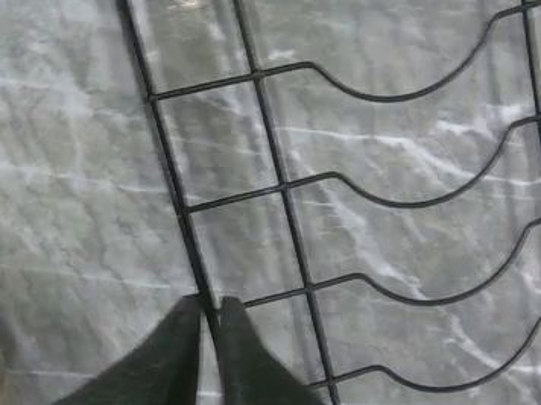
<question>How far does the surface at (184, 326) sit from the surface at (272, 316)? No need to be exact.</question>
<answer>0.11 m</answer>
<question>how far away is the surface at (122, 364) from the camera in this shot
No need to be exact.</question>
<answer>0.10 m</answer>
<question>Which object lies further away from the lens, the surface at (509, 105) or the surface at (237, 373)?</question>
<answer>the surface at (509, 105)</answer>
